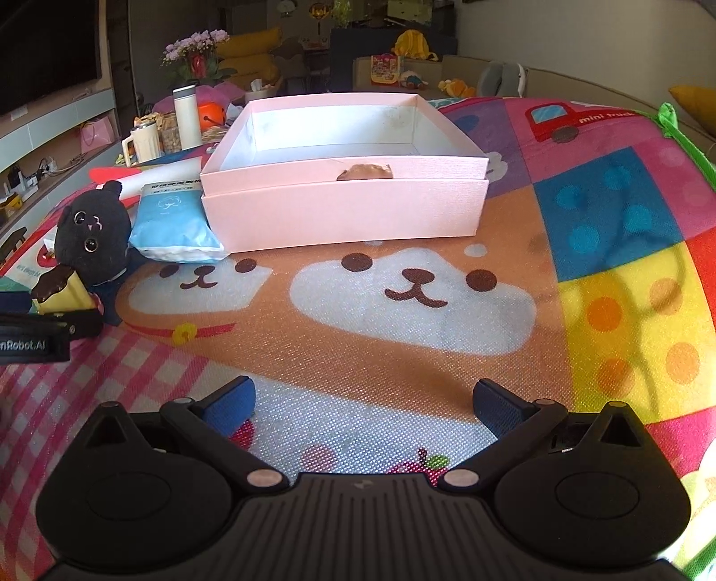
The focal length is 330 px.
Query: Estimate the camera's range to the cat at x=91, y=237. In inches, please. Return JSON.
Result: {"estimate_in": 6.5}
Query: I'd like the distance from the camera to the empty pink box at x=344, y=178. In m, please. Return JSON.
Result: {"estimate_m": 0.200}
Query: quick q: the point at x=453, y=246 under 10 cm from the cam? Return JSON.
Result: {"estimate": false}
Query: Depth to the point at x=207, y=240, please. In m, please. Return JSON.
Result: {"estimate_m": 0.208}
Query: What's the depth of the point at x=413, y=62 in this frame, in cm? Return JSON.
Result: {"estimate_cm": 183.6}
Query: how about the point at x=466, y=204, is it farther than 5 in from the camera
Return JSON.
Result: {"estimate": true}
